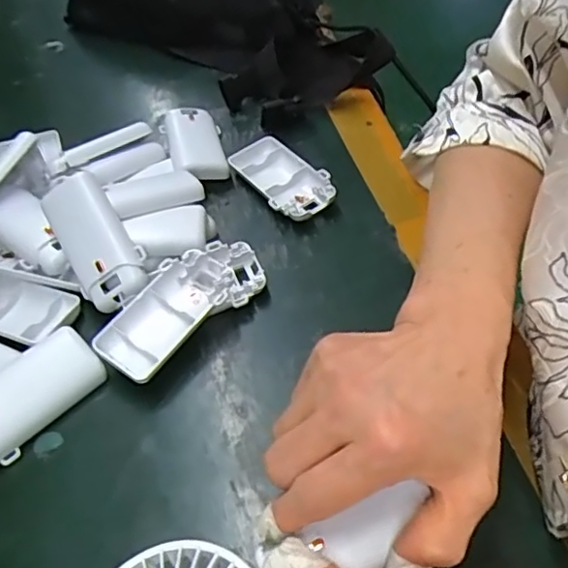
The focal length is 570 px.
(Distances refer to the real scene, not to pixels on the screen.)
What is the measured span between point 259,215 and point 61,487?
0.23 m

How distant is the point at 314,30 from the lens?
0.58 m

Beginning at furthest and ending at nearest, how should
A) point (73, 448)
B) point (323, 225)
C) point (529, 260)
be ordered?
point (323, 225)
point (73, 448)
point (529, 260)

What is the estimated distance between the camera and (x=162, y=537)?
0.972ft

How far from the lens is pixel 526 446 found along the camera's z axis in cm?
30.4

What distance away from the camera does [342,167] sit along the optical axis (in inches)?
18.29

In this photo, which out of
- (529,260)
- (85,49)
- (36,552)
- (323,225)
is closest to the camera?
(529,260)

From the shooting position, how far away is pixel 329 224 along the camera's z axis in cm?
42.9

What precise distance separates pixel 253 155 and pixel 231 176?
2.5 centimetres

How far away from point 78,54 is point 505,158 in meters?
0.54

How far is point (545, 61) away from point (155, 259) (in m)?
0.27

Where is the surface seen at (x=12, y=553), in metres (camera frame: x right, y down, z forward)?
(-0.141, 0.140, 0.296)

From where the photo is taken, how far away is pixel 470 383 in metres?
0.24

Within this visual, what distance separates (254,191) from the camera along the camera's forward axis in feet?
1.50

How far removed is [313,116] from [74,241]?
25.0 cm

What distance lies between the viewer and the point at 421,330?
26.1cm

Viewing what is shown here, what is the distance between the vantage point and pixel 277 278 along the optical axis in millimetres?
401

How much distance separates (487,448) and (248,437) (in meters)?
0.14

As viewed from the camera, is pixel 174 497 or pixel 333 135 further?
pixel 333 135

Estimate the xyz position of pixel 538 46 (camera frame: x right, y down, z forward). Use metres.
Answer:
(0.133, -0.124, 0.298)

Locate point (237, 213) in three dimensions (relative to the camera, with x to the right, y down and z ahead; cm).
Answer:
(-3.6, -5.5, 44.6)

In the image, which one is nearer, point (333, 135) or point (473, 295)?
point (473, 295)
